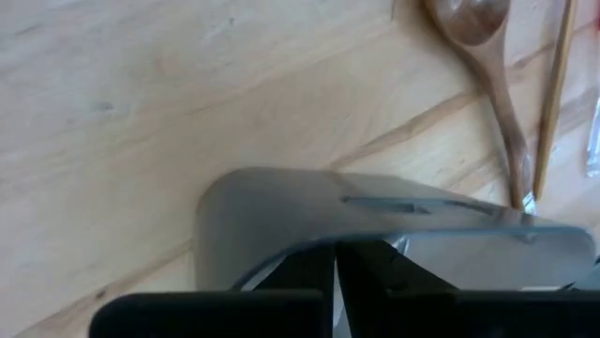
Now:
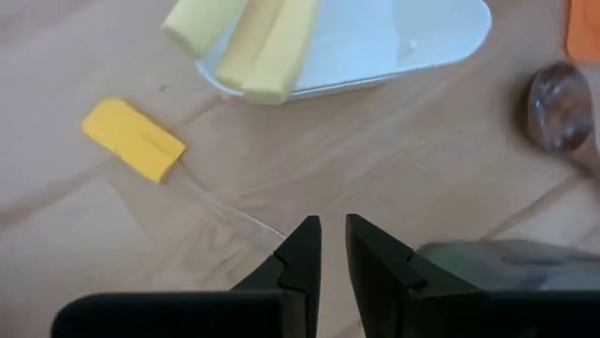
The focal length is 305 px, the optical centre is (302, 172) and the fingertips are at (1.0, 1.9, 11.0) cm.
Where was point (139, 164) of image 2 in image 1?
out of view
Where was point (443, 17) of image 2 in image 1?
out of view
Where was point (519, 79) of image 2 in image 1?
out of view
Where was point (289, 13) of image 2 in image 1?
out of view
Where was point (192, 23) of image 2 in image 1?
out of view
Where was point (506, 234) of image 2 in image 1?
[368, 163]
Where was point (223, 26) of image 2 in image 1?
out of view
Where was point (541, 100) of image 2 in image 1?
out of view
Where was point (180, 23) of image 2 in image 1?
out of view
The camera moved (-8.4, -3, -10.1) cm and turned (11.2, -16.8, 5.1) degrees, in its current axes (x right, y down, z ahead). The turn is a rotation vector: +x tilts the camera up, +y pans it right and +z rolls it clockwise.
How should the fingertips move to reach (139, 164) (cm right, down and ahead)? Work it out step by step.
In image 1: out of view, so can't triangulate
Depth ≈ 19.8 cm
Right of the camera = (x - centre x) · depth / focal length = (139 - 302) · 19.8 / 305 = -10.6 cm
Down from the camera = (y - centre y) · depth / focal length = (164 - 172) · 19.8 / 305 = -0.5 cm
Offset = (right, down, depth) - fingertips = (-10.6, -0.5, 19.8) - (1.0, 1.9, 11.0) = (-11.6, -2.4, 8.8) cm
Between the fingers? no
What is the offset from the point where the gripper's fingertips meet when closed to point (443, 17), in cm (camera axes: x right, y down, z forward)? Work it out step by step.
In image 1: out of view, so can't triangulate
Depth ≈ 15.3 cm
Right of the camera ≈ 7.2 cm
Down from the camera ≈ -7.9 cm
Offset = (right, down, depth) - fingertips = (7.2, -7.9, 15.3) - (1.0, 1.9, 11.0) = (6.2, -9.8, 4.3) cm
Between the fingers? no
